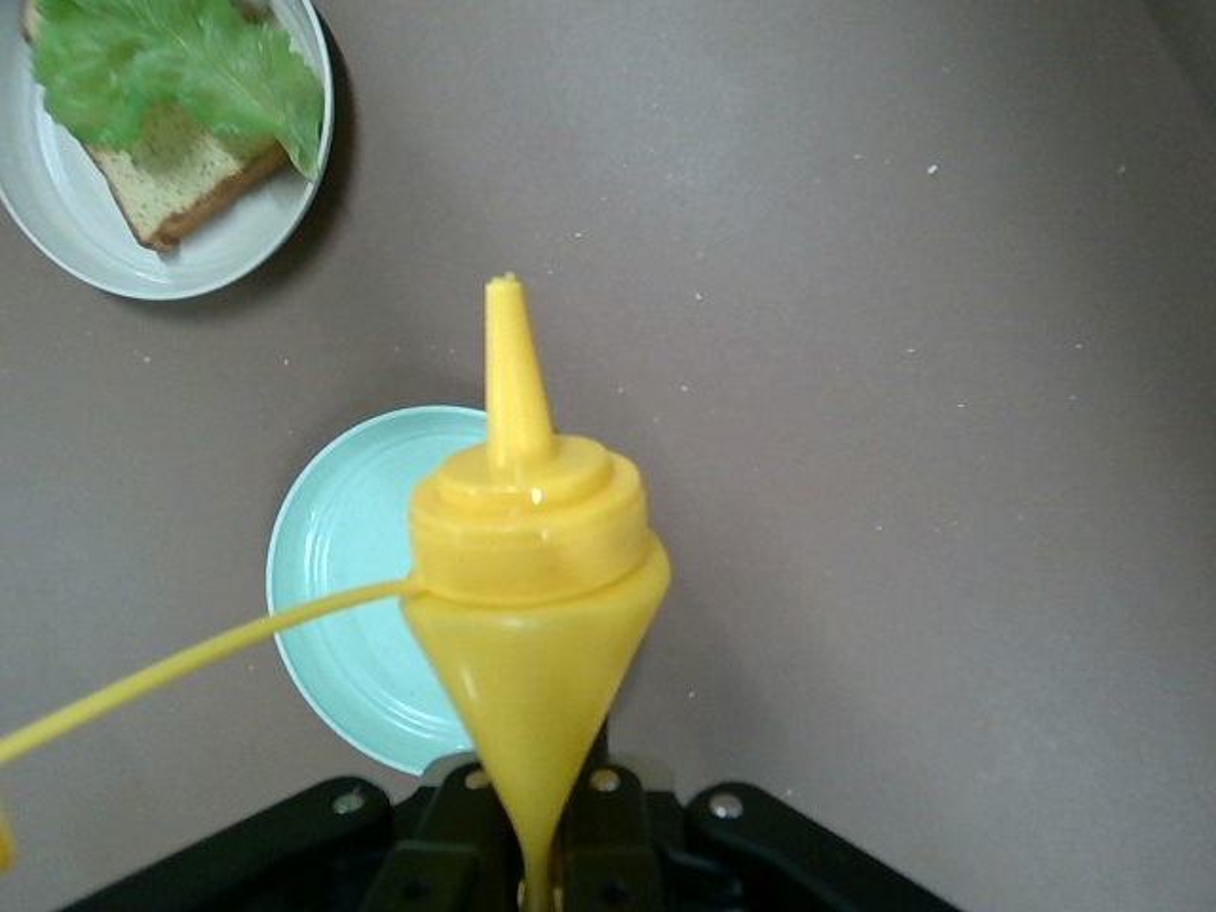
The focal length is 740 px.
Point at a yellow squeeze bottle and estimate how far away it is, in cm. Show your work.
Location: (542, 574)
Endpoints: (415, 556), (641, 636)
Apparent size = √((641 − 415)² + (636 − 556)²) = 240 px
Actual size ≈ 3.7 cm
Depth = focal length × actual size ÷ apparent size = 740 × 3.7 ÷ 240 = 11.4 cm
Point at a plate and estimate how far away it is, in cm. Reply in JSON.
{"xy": [52, 189], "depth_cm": 40.0}
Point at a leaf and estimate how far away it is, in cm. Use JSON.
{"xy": [111, 57], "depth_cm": 36.0}
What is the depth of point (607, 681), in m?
0.113
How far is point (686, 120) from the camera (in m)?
0.365
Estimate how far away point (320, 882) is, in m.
0.101
